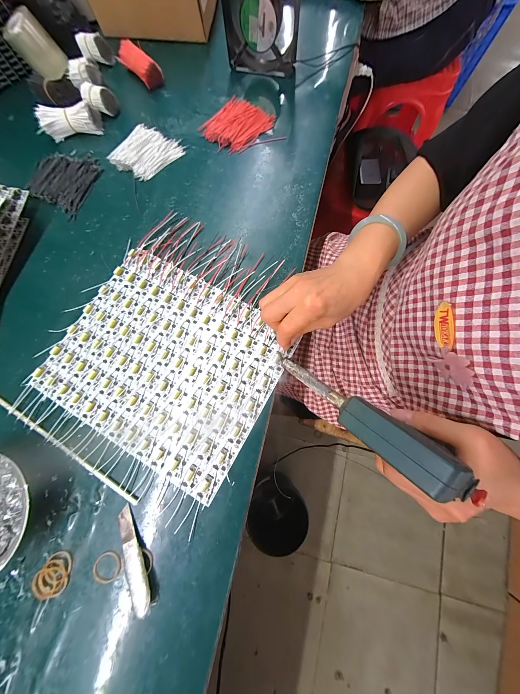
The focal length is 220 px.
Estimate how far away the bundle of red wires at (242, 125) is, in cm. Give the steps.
Endpoints: (219, 148), (262, 109)
True size ≈ 10.0 cm
Size in pixels = √((262 - 219)² + (148 - 109)²) = 58 px
Distance from the camera = focal length × true size / size in pixels = 220 × 10.0 / 58 = 37.9 cm
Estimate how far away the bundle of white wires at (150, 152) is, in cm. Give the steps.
Endpoints: (158, 130), (119, 171)
True size ≈ 9.5 cm
Size in pixels = √((158 - 119)² + (171 - 130)²) = 57 px
Distance from the camera = focal length × true size / size in pixels = 220 × 9.5 / 57 = 36.7 cm
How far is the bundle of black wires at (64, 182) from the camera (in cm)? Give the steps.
Endpoints: (92, 158), (62, 212)
True size ≈ 10.3 cm
Size in pixels = √((92 - 62)² + (212 - 158)²) = 62 px
Distance from the camera = focal length × true size / size in pixels = 220 × 10.3 / 62 = 36.5 cm
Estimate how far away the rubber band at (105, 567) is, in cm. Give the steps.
Endpoints: (106, 551), (106, 584)
True size ≈ 3.7 cm
Size in pixels = 584 - 551 = 33 px
Distance from the camera = focal length × true size / size in pixels = 220 × 3.7 / 33 = 24.7 cm
